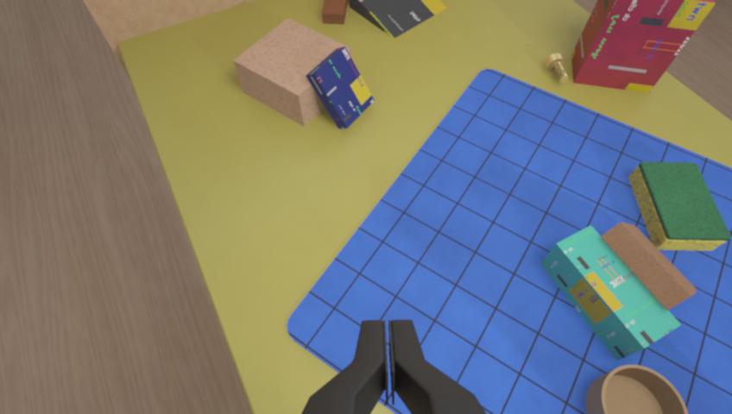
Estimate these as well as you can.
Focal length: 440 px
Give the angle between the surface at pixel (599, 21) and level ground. 90°
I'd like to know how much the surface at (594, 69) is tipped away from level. 90°
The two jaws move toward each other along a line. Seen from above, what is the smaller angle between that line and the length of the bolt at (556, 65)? 81°
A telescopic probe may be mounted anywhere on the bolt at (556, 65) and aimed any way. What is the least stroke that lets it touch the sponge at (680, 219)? 16 centimetres
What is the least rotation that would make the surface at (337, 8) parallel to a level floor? 0°
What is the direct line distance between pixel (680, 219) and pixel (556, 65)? 26 centimetres
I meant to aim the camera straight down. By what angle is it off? 32°
